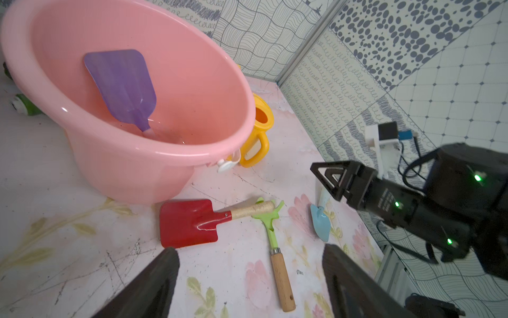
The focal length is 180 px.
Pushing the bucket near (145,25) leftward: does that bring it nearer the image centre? no
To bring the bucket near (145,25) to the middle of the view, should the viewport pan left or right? left
